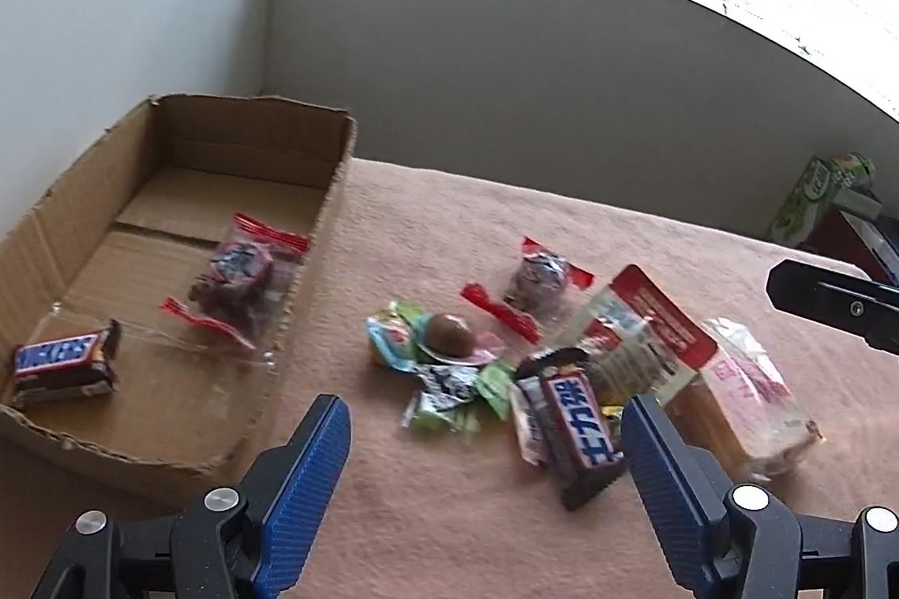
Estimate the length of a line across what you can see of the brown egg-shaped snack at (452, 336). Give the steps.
Actual span ~ 2.9 cm
Edges: (424, 329), (475, 343)
Apparent span = sqrt((475 - 424)**2 + (343 - 329)**2) = 53 px
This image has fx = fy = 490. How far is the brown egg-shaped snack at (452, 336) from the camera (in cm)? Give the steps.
Depth = focal length * actual span / apparent span = 490 * 2.9 / 53 = 26.8 cm
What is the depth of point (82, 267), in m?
0.221
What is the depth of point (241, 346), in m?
0.232
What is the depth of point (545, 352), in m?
0.283
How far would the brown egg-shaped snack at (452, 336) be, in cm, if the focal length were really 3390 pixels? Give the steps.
Depth = focal length * actual span / apparent span = 3390 * 2.9 / 53 = 185.5 cm
